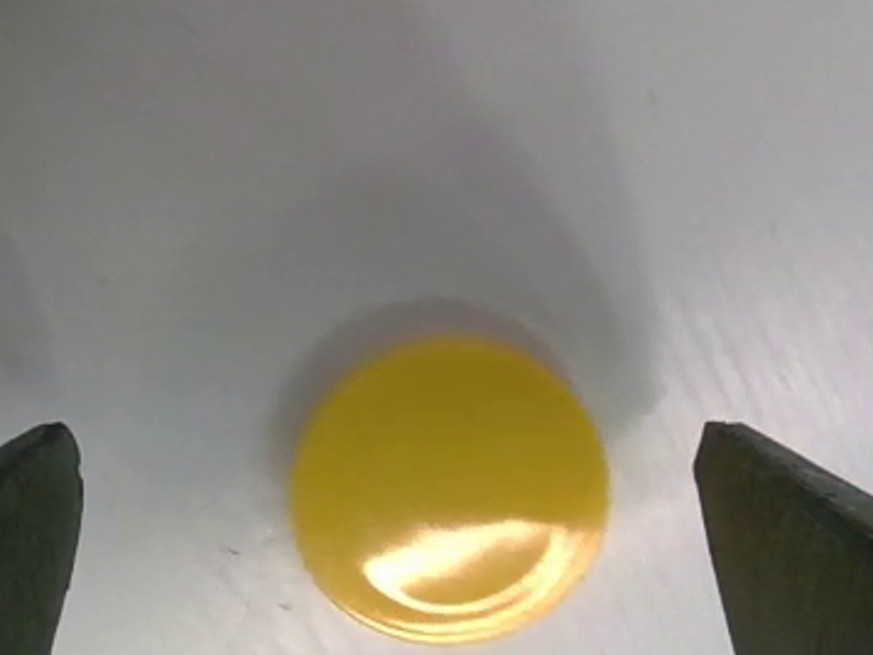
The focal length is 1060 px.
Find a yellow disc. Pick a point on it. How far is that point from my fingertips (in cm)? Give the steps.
Where the fingertips would meet: pixel (389, 446), depth ≈ 14.9 cm
Yellow disc: pixel (452, 489), depth ≈ 16.4 cm
Forward = object depth − fingertip depth = 16.4 − 14.9 = 1.5 cm
Right of the fingertips ≈ 1.0 cm
Down from the fingertips ≈ 0.8 cm
Distance = √(forward² + right² + down²) = √(1.5² + 1.0² + 0.8²) = 2.0 cm
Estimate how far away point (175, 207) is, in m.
0.155
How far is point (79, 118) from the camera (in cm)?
15.1
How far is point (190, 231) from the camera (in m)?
0.156
